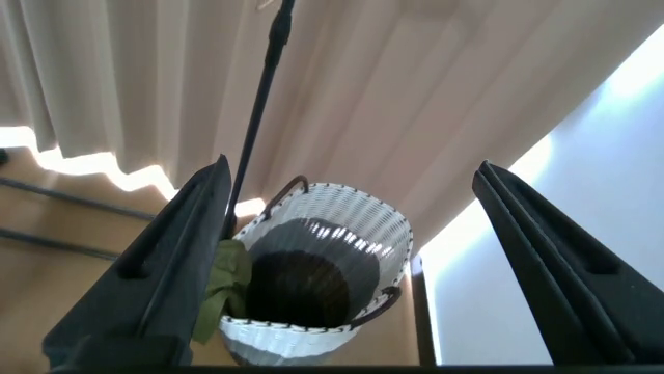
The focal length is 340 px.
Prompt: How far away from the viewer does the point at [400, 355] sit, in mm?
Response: Approximately 1130 millimeters

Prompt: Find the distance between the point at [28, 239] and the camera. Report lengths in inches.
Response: Approximately 36.0 inches

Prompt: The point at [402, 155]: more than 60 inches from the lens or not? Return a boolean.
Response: False

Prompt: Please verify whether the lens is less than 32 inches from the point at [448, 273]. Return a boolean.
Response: False

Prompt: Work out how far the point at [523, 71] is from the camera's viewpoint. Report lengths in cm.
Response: Approximately 91.3 centimeters

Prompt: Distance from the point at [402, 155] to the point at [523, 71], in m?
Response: Approximately 0.430 meters

